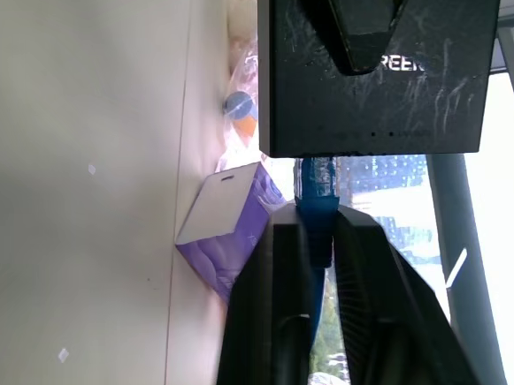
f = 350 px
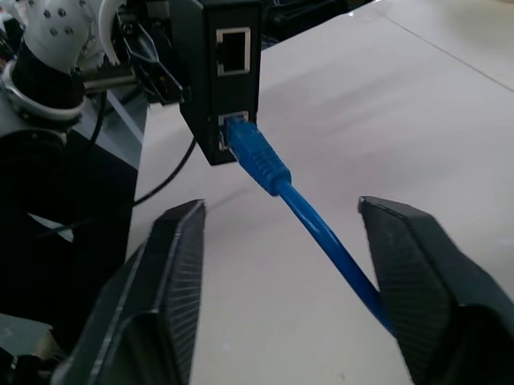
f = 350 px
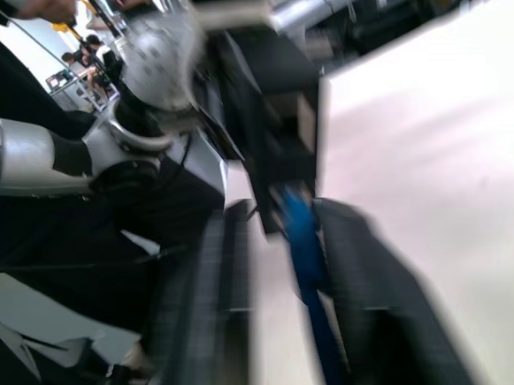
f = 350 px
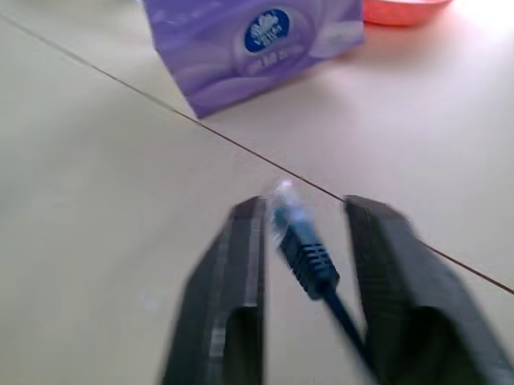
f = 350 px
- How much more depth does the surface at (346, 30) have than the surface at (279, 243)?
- 13.3 cm
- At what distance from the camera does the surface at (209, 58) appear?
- 21.8 cm
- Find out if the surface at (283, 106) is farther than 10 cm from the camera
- Yes
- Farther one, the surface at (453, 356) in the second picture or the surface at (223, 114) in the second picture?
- The surface at (223, 114) in the second picture
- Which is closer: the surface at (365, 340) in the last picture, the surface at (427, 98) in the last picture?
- The surface at (365, 340) in the last picture
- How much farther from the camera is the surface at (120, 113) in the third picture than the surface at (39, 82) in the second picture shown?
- 4.1 cm
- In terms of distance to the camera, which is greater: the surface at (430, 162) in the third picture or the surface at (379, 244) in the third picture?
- The surface at (430, 162) in the third picture
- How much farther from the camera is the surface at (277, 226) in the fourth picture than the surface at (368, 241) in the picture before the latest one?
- 3.2 cm
